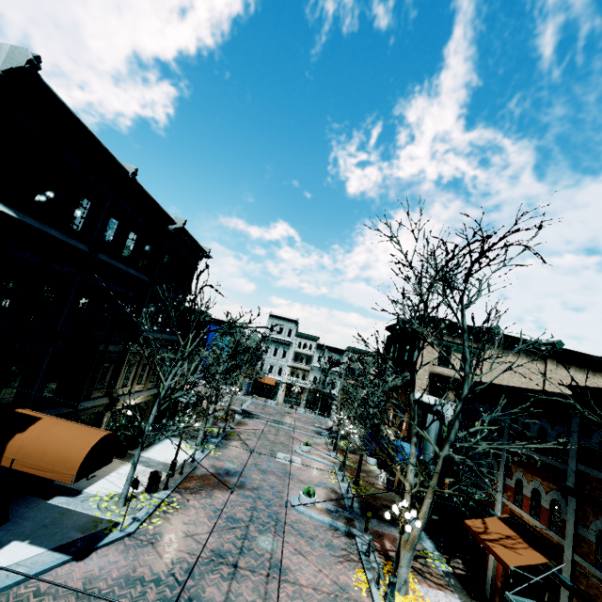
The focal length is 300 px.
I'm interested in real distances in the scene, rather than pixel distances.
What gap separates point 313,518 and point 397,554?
5942 mm

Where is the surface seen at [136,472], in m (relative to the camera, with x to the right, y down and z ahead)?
(-9.05, 9.46, 16.59)

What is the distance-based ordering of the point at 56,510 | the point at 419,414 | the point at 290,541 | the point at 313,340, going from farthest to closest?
the point at 313,340 → the point at 419,414 → the point at 290,541 → the point at 56,510

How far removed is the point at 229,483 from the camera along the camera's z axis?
724 inches

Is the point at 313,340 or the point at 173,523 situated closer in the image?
the point at 173,523

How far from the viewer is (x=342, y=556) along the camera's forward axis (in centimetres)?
1403

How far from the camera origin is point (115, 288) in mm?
14867

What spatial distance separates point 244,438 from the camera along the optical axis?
27.4 metres

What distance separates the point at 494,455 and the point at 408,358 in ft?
39.6

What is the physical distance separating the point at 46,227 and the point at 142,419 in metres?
15.0

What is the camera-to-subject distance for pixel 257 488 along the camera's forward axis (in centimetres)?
1853

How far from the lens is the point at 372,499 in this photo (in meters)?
20.8

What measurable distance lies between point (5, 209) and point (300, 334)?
45624mm

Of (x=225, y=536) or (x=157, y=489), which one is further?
(x=157, y=489)

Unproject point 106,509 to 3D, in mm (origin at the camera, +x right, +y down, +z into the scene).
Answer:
(-8344, 8950, 12930)

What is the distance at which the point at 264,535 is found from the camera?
46.2 feet

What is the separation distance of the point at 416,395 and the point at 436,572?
10.8 meters

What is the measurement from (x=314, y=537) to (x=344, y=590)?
126 inches

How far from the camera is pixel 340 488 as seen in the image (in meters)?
21.3

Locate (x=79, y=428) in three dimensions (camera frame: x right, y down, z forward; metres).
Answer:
(-7.44, 4.28, 10.11)

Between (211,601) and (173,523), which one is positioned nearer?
(211,601)

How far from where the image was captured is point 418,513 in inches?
765

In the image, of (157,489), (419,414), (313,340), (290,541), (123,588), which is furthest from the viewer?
(313,340)
